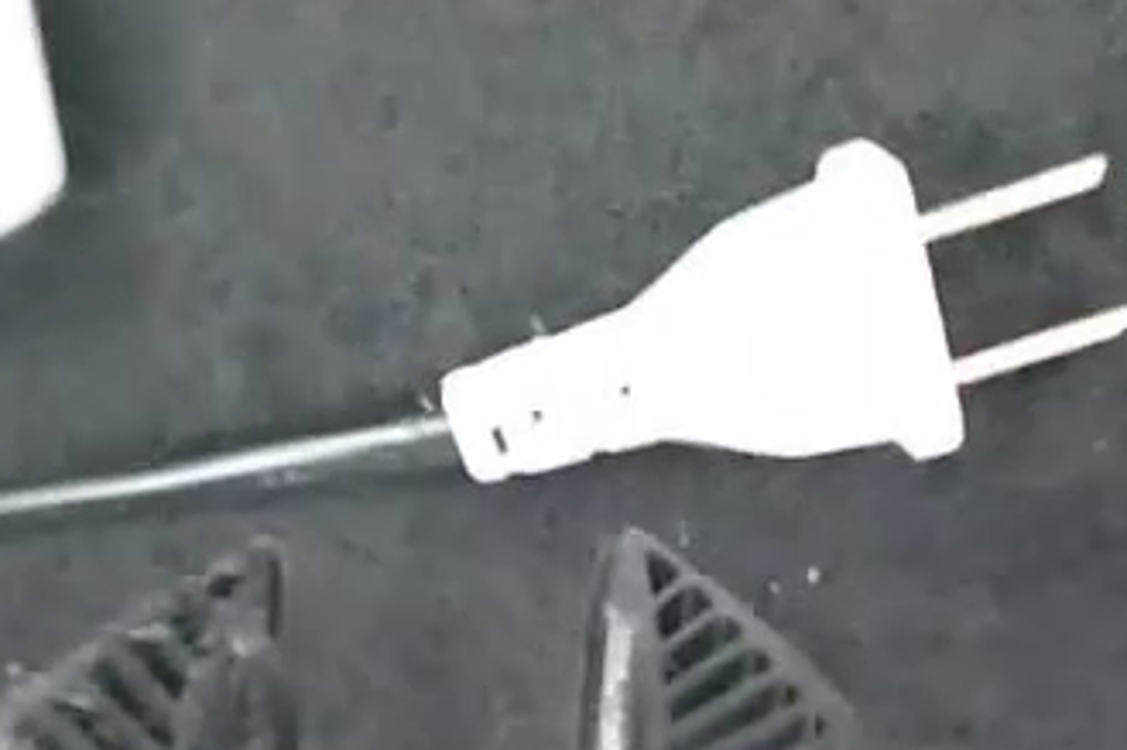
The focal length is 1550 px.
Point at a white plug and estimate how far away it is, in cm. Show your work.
Position in the image: (786, 340)
Endpoints: (777, 197), (791, 457)
Size in pixels = √((791 − 777)² + (457 − 197)²) = 260 px
True size ≈ 2.1 cm
Distance from the camera = focal length × true size / size in pixels = 1550 × 2.1 / 260 = 12.5 cm
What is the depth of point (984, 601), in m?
0.135
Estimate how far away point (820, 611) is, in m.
0.137
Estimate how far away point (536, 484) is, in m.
0.135
